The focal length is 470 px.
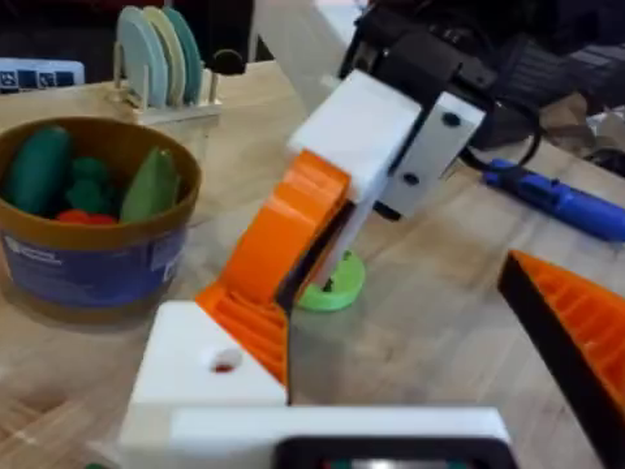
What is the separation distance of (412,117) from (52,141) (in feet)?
0.850

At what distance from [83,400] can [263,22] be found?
247mm

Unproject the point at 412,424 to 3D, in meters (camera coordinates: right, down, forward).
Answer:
(0.026, 0.050, 0.126)

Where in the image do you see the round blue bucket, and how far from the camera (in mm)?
(87, 254), 268 mm

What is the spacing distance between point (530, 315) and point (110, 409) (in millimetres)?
241

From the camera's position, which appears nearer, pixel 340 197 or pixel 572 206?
pixel 340 197

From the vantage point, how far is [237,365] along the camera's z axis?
0.525ft

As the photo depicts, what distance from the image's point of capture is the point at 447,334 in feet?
1.364

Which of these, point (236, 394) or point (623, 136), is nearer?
point (236, 394)

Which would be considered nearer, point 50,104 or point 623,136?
point 50,104

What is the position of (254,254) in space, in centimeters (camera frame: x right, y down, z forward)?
(-1.7, 0.6, 14.1)

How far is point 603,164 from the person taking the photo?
4.976 ft

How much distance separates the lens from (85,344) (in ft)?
1.010

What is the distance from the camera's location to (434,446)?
120 mm

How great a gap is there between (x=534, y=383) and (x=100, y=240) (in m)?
0.350

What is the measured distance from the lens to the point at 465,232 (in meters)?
0.568

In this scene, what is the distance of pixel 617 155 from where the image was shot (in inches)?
62.13

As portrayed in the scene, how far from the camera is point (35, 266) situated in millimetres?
274
